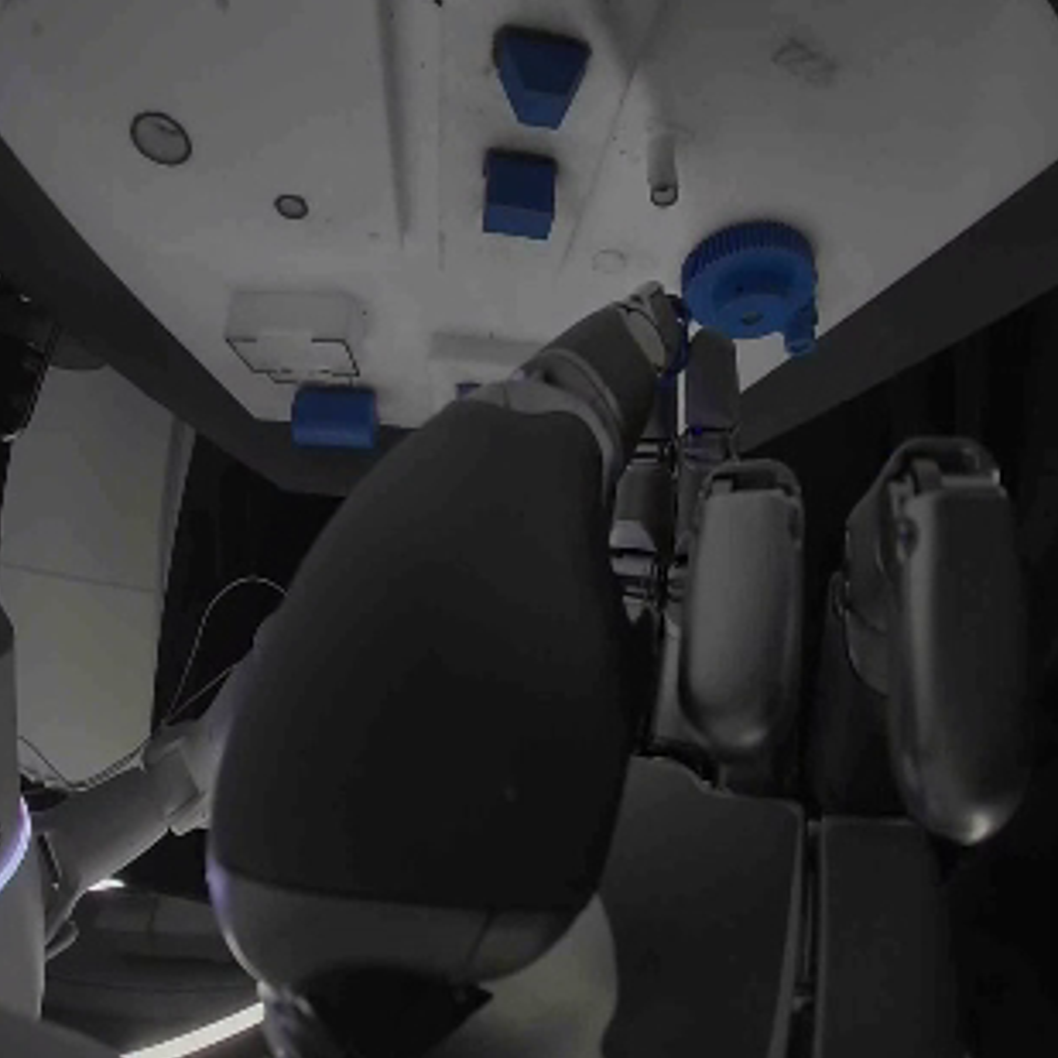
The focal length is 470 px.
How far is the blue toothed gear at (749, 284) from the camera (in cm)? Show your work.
Physical size ≈ 4.5 cm
Edges: (749, 224), (749, 337)
Size in pixels = 337 - 224 = 113 px
Distance = focal length × physical size / size in pixels = 470 × 4.5 / 113 = 18.7 cm
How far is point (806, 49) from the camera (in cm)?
9.9
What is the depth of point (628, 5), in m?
0.088
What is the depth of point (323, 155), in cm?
12.6
